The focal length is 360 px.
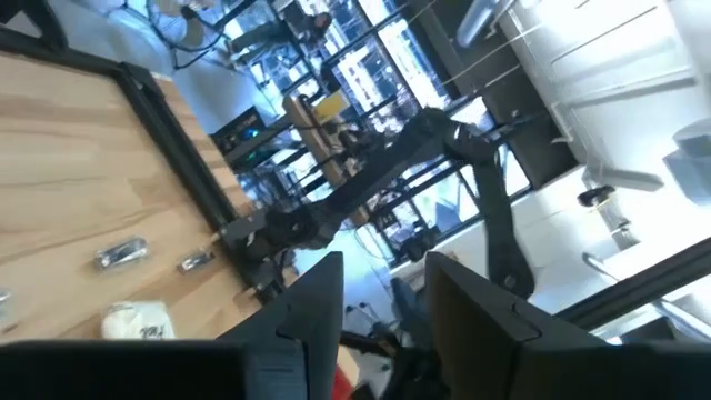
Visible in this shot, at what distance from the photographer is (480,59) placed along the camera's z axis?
4.01 m

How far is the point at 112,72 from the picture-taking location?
0.57m

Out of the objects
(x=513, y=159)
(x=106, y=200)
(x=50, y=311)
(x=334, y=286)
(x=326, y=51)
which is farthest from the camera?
(x=513, y=159)

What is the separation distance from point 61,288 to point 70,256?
0.123 feet

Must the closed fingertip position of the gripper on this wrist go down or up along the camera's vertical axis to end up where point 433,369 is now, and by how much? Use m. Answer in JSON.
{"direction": "down", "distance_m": 0.175}

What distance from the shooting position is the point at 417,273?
3.67m

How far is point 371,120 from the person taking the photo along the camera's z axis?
396.5 cm

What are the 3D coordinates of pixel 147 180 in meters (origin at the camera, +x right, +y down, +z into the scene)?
(-0.306, -0.034, 0.520)

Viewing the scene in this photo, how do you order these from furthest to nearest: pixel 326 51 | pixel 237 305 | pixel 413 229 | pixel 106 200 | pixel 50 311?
pixel 326 51, pixel 413 229, pixel 237 305, pixel 106 200, pixel 50 311

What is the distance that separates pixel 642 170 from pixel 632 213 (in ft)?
1.84

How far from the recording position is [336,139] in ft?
6.77

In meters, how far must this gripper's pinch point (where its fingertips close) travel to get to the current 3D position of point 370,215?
1.89

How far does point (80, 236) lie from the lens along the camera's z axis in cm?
38.0

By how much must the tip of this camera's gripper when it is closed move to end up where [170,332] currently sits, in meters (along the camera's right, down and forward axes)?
(-0.214, 0.122, 0.280)

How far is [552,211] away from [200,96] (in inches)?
154.76

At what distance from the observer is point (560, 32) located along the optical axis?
3.47 m

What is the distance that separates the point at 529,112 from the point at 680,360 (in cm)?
469.1

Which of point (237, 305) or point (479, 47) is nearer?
point (237, 305)

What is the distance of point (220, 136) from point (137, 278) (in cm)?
221.4

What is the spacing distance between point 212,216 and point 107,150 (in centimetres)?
17.9

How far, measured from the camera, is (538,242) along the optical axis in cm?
420.5

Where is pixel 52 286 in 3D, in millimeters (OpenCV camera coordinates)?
(-281, 76, 328)

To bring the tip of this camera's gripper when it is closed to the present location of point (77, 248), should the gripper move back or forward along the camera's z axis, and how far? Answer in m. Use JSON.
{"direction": "forward", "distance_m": 0.259}

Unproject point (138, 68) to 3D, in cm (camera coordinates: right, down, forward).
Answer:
(-38.4, -23.6, 62.3)

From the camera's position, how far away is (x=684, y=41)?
7.745 feet

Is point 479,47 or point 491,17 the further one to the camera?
point 479,47

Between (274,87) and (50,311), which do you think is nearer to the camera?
(50,311)
